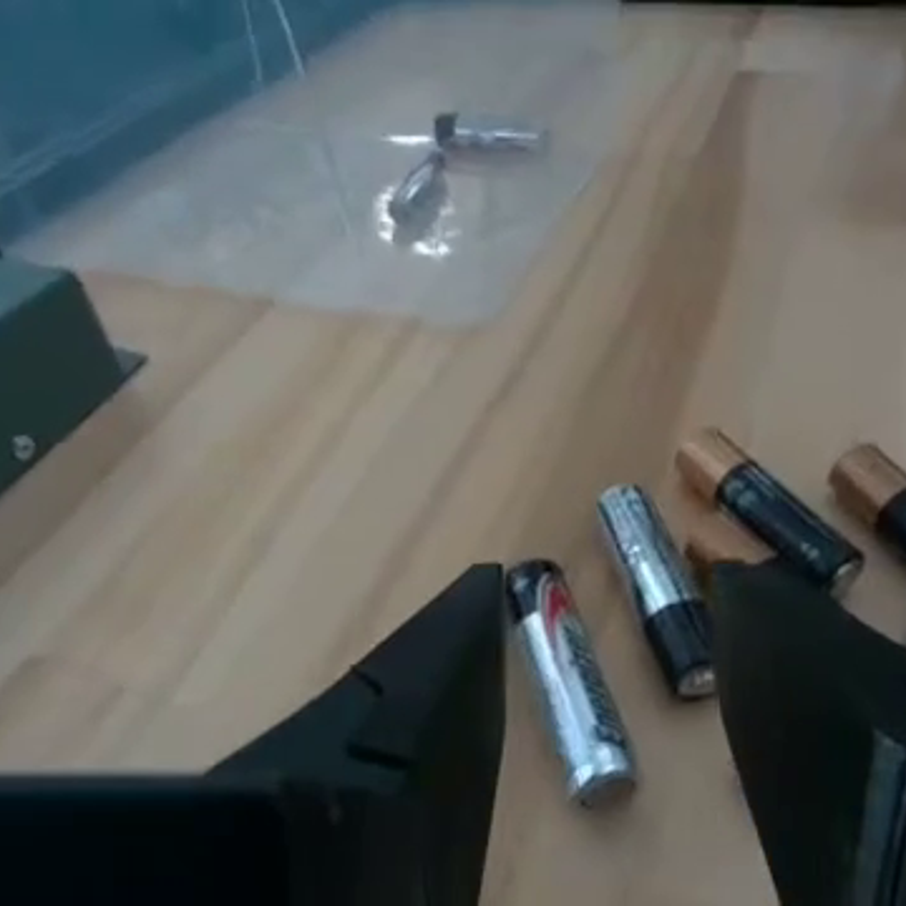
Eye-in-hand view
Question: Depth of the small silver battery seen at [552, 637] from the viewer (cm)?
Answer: Approximately 15.7 centimeters.

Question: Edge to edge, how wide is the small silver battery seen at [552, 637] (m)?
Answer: I'd put it at 0.012 meters.

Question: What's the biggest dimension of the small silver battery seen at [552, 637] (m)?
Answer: I'd put the small silver battery seen at [552, 637] at 0.050 meters.

